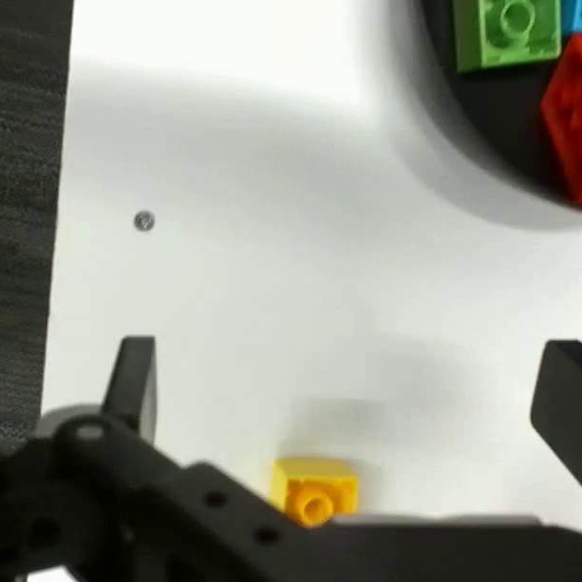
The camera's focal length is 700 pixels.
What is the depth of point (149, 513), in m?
0.091
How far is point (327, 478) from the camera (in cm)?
28.2
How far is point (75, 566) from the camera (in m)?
0.116
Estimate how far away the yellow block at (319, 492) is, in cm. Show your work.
Actual size ~ 3.6 cm
Opposite edges: (270, 492), (358, 492)
Size in the image = 358 - 270 = 88 px
Distance from the camera = focal length * actual size / size in the image = 700 * 3.6 / 88 = 28.6 cm
